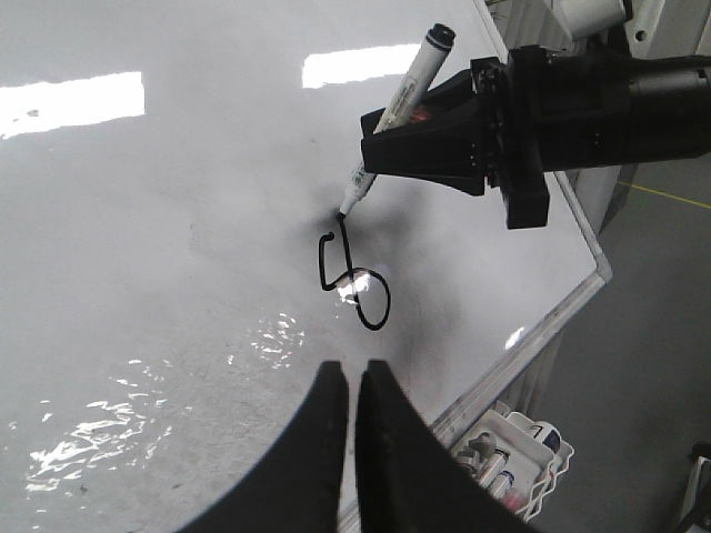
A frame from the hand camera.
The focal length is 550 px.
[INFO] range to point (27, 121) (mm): 249
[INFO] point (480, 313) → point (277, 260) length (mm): 200
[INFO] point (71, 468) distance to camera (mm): 223
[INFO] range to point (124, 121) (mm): 281
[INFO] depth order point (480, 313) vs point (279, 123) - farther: point (480, 313)
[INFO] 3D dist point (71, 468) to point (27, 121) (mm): 151
